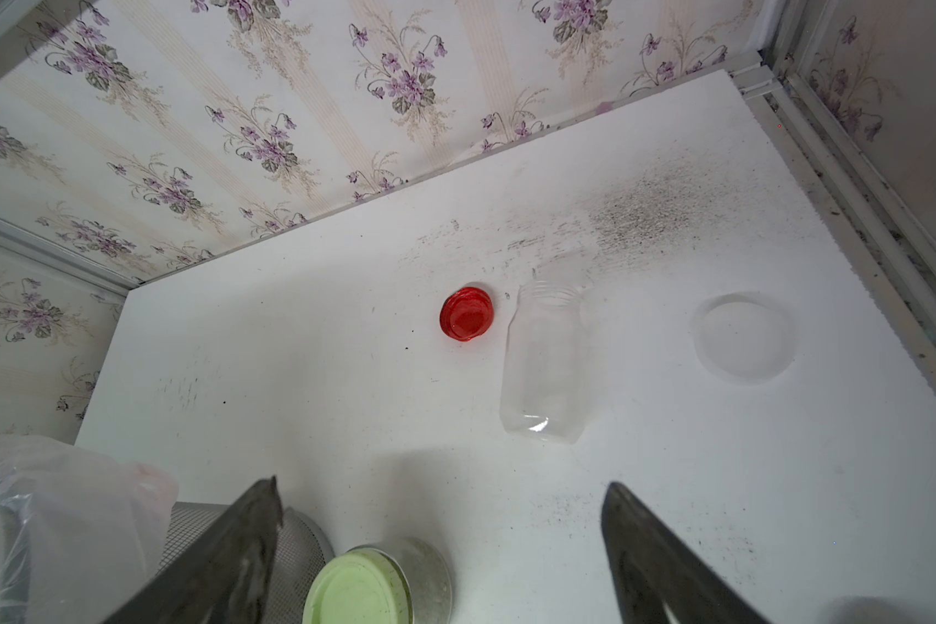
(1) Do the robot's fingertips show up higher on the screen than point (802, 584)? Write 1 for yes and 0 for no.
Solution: 1.
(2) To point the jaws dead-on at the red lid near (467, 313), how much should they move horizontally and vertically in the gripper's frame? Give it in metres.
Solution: 0.034 m right, then 0.131 m down.
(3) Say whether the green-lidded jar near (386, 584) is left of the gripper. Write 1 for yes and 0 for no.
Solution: 1
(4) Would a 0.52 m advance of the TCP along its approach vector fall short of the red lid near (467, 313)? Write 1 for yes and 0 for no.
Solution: 0
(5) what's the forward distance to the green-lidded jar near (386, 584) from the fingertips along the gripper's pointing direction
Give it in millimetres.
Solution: 86 mm.
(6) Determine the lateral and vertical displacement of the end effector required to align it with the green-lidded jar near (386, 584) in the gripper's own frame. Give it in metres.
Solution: 0.037 m left, then 0.203 m down.
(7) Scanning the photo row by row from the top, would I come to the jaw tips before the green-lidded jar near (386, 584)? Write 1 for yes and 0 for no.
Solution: 1.
